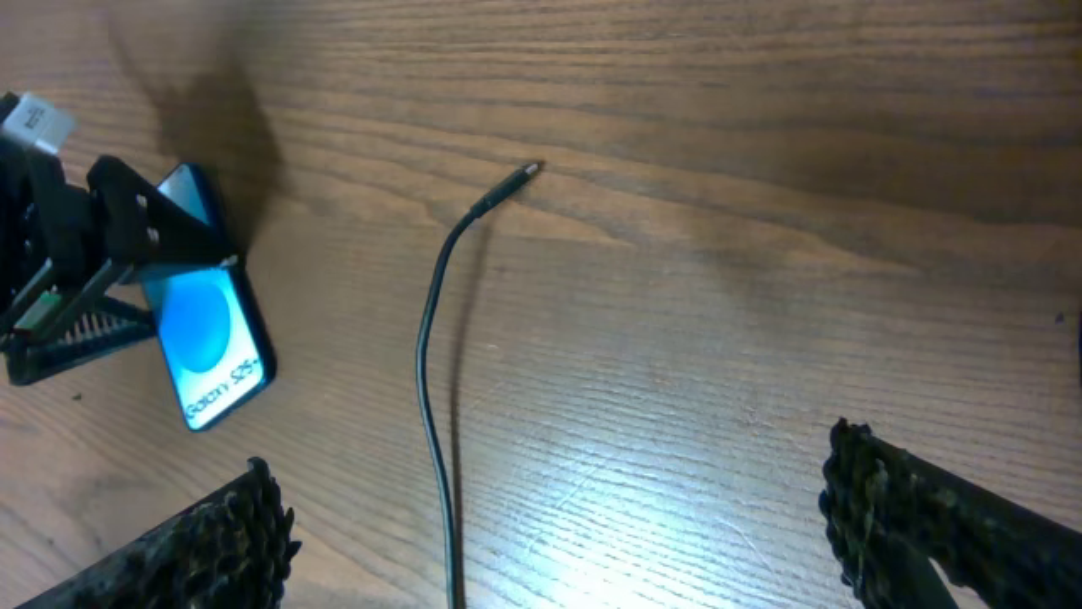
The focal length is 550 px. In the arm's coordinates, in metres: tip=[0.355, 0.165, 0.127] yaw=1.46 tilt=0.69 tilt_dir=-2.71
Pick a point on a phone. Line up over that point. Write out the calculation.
Phone: at (212, 332)
Going straight down, the gripper lands at: (672, 436)
Gap right in the image ≈ -0.254 m
Gap up in the image ≈ 0.048 m
Image right, in the arm's axes = (cos(yaw), sin(yaw)) = (cos(1.46), sin(1.46)) = (0.111, 0.994)
Image up, in the arm's axes = (-sin(yaw), cos(yaw)) = (-0.994, 0.111)
Move = gap right · image right + gap up · image up = -0.254 · (0.111, 0.994) + 0.048 · (-0.994, 0.111) = (-0.076, -0.247) m
Goal = tip + move = (0.355, 0.165) + (-0.076, -0.247) = (0.279, -0.082) m
Distance to move = √((-0.076)² + (-0.247)²) = 0.258 m
Lined up already (within 0.02 m)? 0.258 ≥ 0.02, so no
